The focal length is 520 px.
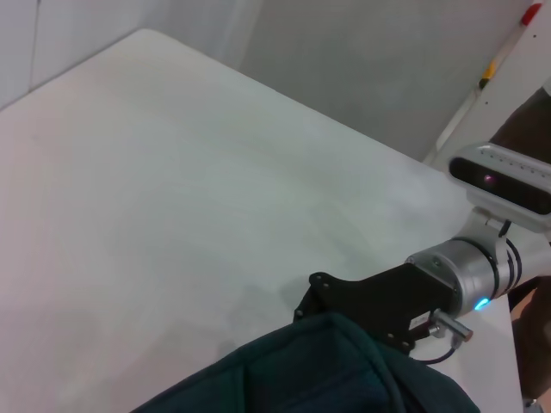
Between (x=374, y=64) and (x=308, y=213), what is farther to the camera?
(x=374, y=64)

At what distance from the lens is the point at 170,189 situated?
0.54 m

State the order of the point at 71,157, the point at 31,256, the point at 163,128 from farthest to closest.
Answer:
the point at 163,128 > the point at 71,157 > the point at 31,256

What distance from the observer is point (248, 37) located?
1653 mm

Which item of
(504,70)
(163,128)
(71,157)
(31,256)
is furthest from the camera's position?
(504,70)

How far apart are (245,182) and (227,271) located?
0.14 metres

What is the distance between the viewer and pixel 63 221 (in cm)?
46.0

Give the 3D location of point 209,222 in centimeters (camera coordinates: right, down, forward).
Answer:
(-6.1, 1.4, 52.8)

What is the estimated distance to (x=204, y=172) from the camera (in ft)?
1.92

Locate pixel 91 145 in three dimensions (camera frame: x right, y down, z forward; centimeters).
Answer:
(-18.5, -6.5, 54.6)

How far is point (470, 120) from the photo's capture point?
1.69 m

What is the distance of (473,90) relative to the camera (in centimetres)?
164.9

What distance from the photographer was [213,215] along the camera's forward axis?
53.8cm

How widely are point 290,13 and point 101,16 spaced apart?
107.0 cm

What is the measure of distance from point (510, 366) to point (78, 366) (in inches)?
16.47

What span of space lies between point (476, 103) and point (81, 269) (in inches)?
59.73

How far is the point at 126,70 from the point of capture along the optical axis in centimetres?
67.7

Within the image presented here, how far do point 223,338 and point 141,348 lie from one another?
68mm

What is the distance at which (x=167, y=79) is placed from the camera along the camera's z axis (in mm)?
699

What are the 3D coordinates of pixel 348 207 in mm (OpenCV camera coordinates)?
(95, -1, 638)

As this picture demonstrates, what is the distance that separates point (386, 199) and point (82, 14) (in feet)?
1.39

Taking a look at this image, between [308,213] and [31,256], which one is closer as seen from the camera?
[31,256]

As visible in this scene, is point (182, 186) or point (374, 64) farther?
point (374, 64)
